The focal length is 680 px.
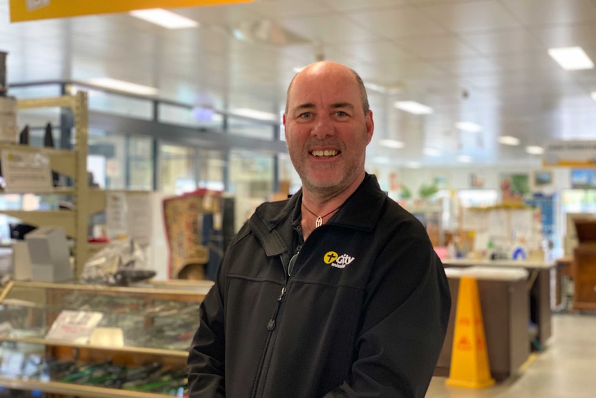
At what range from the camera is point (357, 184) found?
5.58 feet

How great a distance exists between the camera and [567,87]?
30.8ft

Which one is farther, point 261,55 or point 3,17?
point 261,55

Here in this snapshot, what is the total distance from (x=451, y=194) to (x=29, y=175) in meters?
11.4

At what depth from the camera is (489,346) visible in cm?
491

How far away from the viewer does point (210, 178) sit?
12.8 metres

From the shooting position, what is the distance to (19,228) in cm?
436

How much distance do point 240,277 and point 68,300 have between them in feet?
7.26

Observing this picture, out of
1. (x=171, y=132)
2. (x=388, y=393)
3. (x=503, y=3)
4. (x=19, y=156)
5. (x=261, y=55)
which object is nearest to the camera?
(x=388, y=393)

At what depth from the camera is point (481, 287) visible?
4.93 m

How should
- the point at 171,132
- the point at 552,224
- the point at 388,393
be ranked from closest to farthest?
the point at 388,393 < the point at 171,132 < the point at 552,224

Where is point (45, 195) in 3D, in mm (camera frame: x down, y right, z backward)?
(-22, -1608, -4328)

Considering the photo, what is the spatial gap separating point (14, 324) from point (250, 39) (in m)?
4.06

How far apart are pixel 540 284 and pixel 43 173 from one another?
171 inches

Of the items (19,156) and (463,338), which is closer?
(19,156)

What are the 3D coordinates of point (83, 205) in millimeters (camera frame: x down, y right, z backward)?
(39, -1357, -4289)

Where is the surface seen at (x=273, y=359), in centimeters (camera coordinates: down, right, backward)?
(37, -6, -155)

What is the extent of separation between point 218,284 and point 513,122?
1230cm

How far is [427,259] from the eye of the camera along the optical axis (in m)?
1.53

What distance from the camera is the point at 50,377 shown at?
351cm

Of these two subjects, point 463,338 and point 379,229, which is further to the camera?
point 463,338

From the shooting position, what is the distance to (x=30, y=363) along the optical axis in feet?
12.2

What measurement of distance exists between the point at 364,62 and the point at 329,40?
1.07 m
